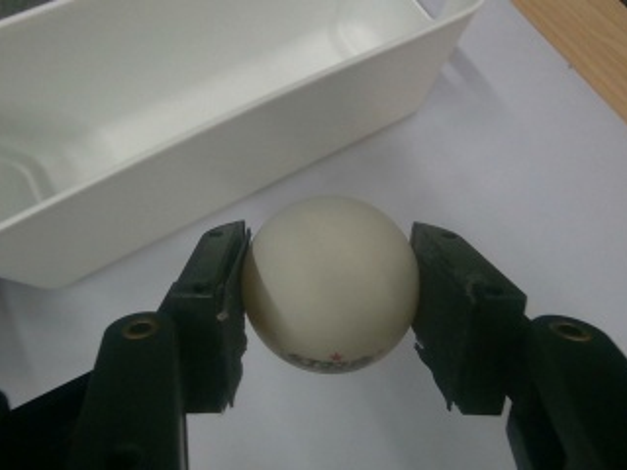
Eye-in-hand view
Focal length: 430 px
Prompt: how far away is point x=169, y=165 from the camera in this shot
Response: around 17.7 centimetres

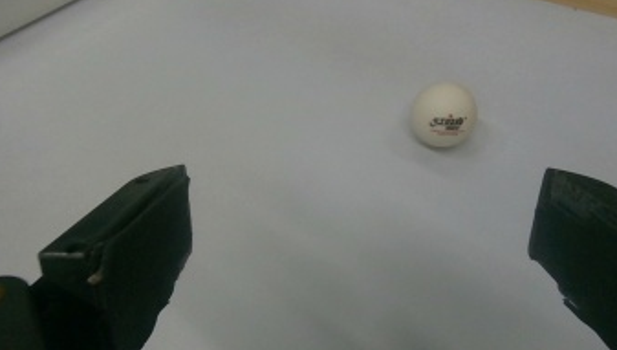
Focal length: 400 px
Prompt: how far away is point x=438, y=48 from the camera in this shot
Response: around 31.9 centimetres

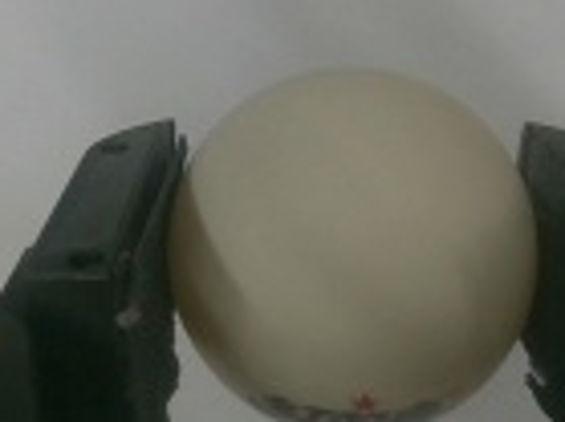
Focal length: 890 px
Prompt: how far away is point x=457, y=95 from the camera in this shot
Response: around 23.4 centimetres

